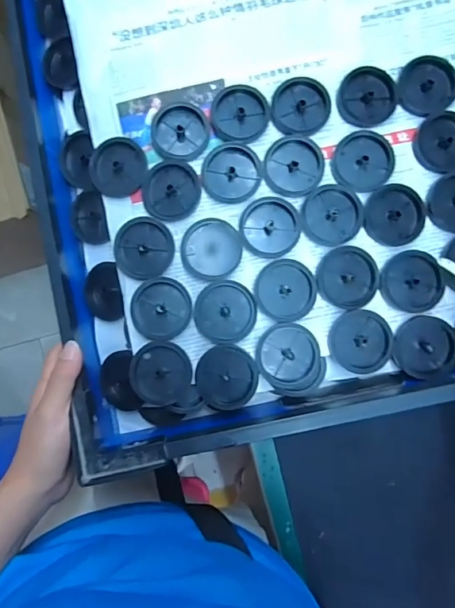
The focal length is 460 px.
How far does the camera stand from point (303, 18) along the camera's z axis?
0.410m

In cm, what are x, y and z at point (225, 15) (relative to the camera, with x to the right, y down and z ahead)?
(-0.2, -27.0, 41.1)

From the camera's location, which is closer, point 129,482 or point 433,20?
point 433,20

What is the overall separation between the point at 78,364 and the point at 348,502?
11.11 inches

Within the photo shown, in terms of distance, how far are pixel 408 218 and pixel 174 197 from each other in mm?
210

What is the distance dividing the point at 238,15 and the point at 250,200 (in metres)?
0.176

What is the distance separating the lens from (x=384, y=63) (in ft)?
1.339

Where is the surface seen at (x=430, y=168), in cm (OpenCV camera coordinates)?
(18.1, -12.2, 40.9)

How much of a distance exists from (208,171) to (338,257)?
139 mm

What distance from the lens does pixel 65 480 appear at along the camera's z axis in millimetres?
366

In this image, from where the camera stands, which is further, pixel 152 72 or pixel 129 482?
pixel 129 482

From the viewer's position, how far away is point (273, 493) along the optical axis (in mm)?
453

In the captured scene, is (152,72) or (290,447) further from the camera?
(290,447)

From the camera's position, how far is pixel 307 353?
401 millimetres

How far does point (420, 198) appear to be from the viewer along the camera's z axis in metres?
0.404

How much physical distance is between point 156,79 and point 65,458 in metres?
0.336

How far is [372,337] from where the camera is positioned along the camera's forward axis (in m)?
0.404

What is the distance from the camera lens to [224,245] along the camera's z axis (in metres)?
0.403

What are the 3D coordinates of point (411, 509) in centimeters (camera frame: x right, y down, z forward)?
(16.7, 18.6, 43.8)

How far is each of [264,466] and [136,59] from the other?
0.405 m

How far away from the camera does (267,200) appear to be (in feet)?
1.330
